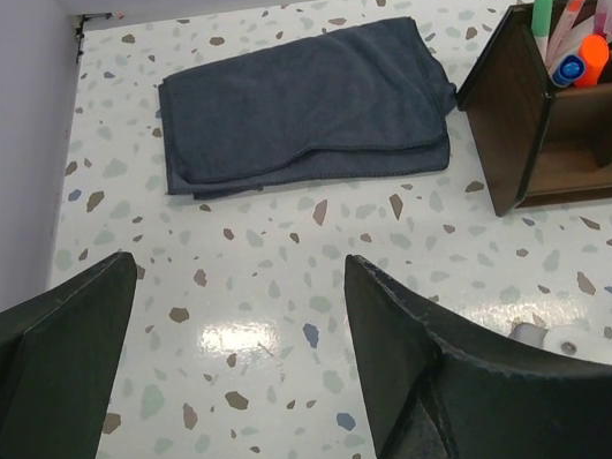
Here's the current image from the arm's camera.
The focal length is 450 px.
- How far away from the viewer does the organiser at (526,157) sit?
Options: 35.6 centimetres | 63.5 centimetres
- 35.6 centimetres
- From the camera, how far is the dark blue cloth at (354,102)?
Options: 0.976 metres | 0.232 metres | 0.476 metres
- 0.476 metres
